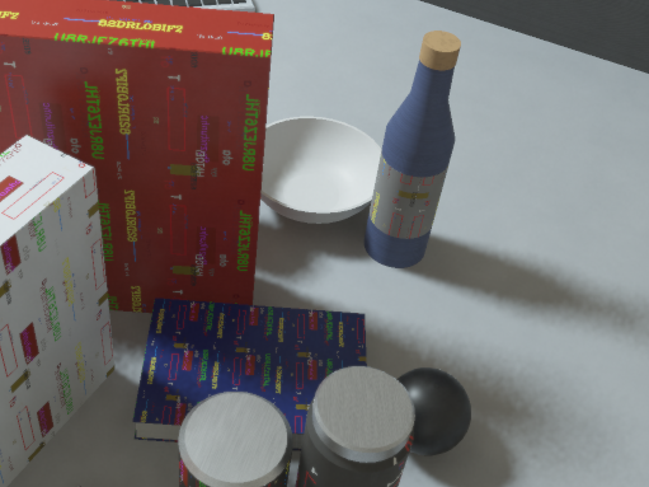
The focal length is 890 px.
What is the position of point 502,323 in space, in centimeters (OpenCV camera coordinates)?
(16.0, 7.2, 80.9)

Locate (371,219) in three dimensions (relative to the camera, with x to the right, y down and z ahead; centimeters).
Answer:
(4.3, -2.2, 82.5)

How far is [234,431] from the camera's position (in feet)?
1.883

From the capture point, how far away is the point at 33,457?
664mm

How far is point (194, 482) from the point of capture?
558 millimetres

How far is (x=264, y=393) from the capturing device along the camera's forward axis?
2.292 ft

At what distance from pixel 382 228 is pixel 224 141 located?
0.227 metres

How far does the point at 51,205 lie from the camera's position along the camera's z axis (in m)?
0.544

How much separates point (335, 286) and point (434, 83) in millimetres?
214

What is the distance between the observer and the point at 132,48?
1.894ft

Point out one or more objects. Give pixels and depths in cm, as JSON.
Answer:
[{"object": "bowl", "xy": [318, 169], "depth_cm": 92.1}, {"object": "jar", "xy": [352, 460], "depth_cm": 54.6}]

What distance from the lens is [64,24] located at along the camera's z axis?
1.916ft

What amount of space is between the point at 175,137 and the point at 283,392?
0.715 ft

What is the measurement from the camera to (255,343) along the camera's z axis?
0.731 metres
